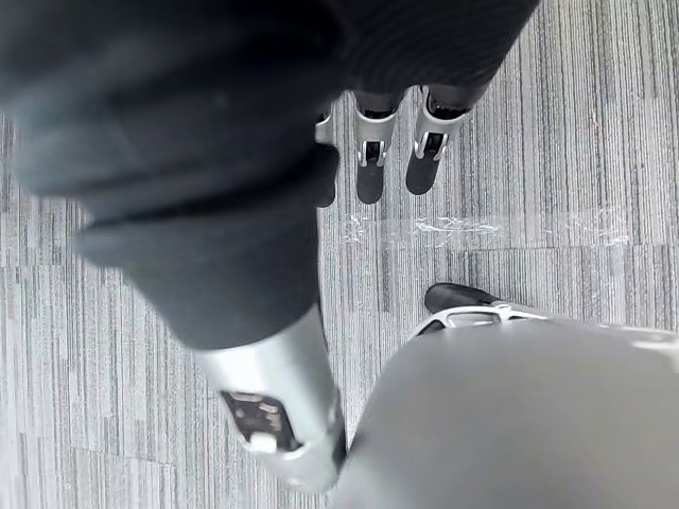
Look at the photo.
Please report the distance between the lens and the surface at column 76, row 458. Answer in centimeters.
It's about 83.8 centimeters away.
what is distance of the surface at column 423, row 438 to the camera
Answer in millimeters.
66 millimeters or so.
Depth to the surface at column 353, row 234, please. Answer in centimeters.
I'd say 60.4 centimeters.
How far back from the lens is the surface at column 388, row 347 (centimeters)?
Somewhere near 58.1 centimeters.
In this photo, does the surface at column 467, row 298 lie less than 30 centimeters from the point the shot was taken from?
Nope
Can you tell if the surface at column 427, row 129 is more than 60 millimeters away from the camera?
Yep
